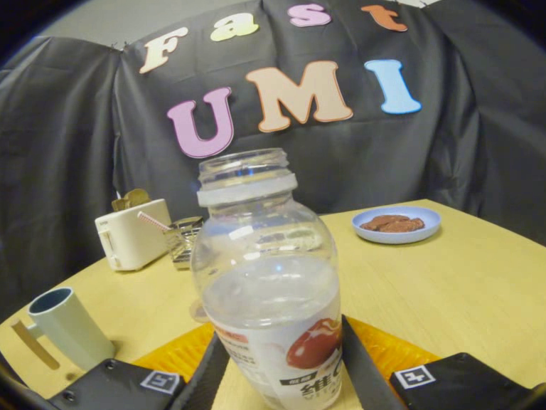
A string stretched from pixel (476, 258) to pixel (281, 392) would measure 0.330 m.
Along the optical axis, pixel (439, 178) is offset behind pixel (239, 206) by 0.549 m.
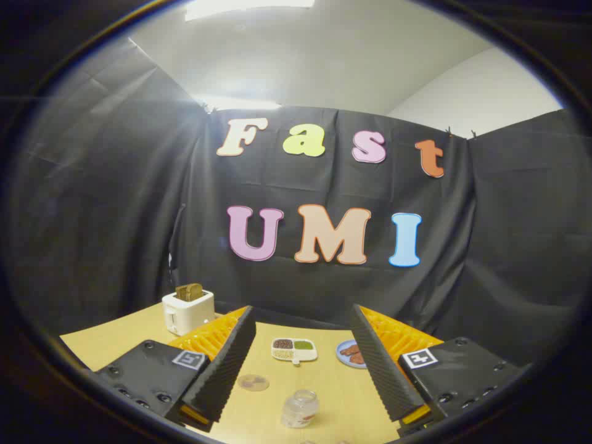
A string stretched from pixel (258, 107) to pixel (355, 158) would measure 0.822 m.
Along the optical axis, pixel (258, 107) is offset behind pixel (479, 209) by 0.484 m.
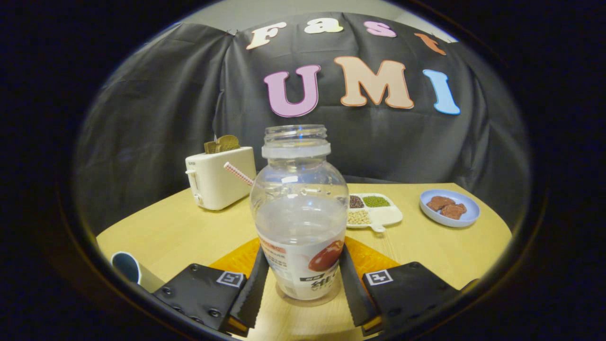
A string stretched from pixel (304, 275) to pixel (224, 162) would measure 0.367 m.
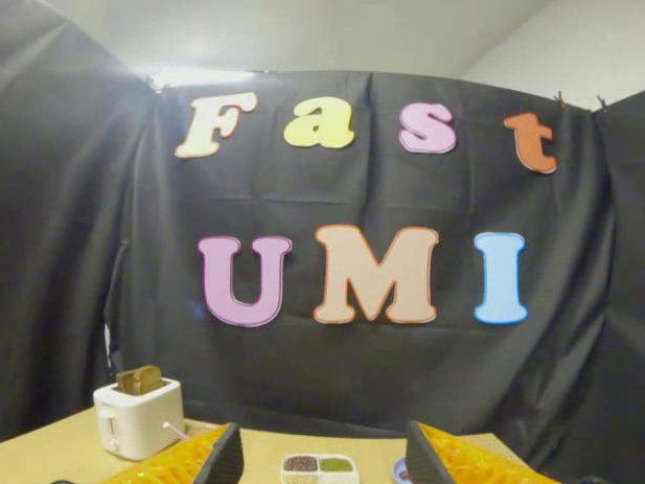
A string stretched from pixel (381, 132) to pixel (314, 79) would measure 0.413 m.
